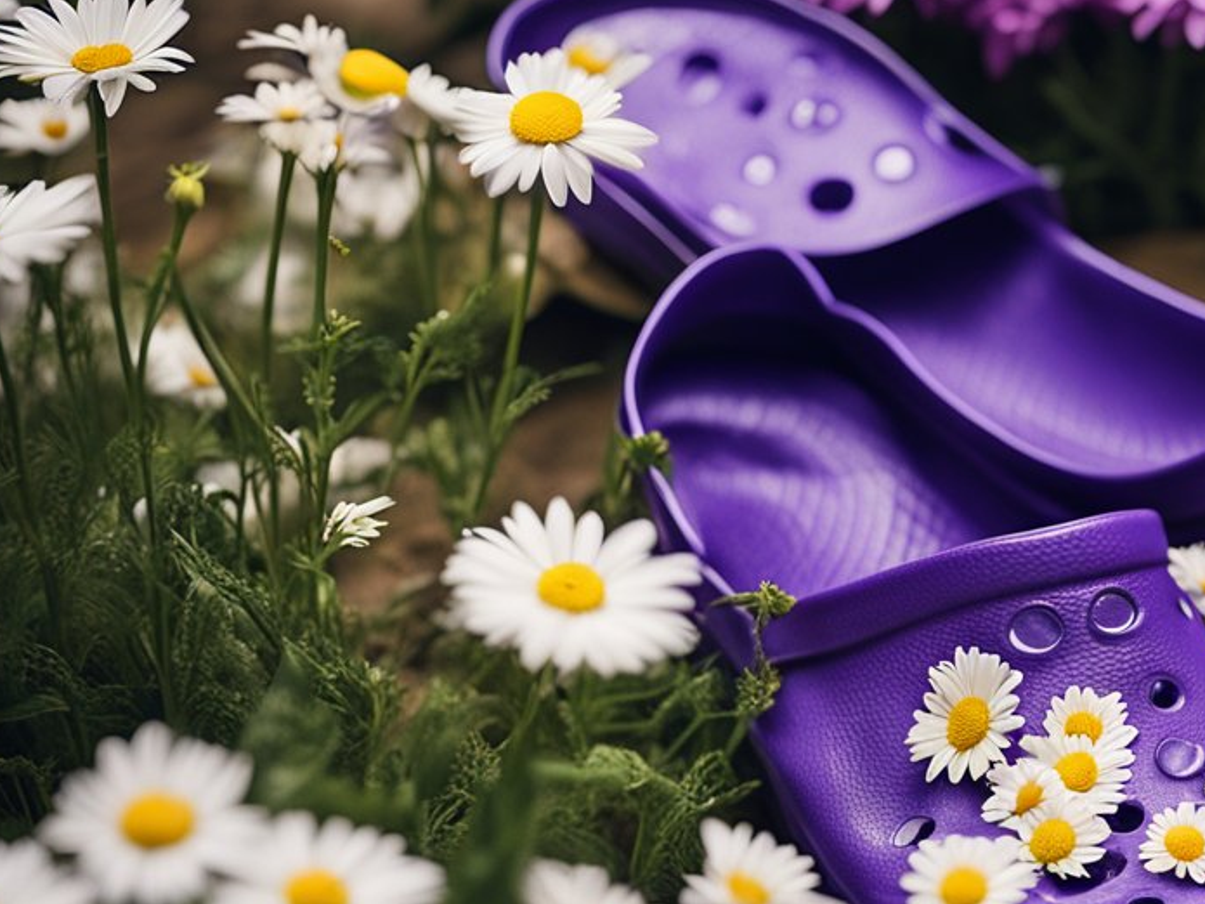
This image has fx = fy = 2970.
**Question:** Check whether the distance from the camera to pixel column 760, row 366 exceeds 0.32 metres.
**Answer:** Yes

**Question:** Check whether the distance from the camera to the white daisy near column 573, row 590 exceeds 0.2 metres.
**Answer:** Yes

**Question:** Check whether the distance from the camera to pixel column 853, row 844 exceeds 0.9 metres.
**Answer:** No

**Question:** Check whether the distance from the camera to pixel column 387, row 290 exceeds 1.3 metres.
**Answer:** No

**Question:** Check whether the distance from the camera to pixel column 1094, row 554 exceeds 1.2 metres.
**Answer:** No

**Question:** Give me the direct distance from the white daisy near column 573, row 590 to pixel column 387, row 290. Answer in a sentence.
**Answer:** The real-world distance between the white daisy near column 573, row 590 and pixel column 387, row 290 is approximately 8.1 inches.

